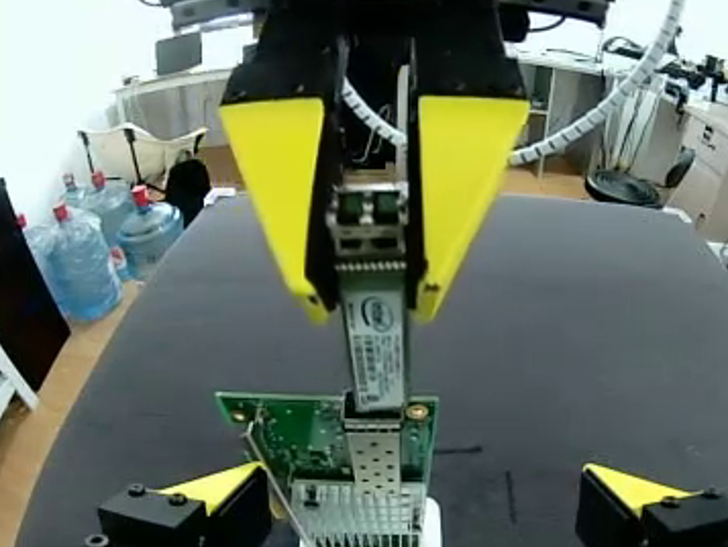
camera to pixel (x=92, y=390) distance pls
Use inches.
12.1 in or so.
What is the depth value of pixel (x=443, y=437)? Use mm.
Depth: 266 mm.
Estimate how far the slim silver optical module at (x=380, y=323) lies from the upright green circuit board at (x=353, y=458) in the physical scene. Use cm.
My estimate is 6.2 cm.
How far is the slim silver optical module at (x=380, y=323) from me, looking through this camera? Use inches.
That's 3.4 in.
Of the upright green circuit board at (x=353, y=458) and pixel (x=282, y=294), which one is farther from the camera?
Pixel (x=282, y=294), it's more distant.
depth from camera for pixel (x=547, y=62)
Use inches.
About 79.7 in.
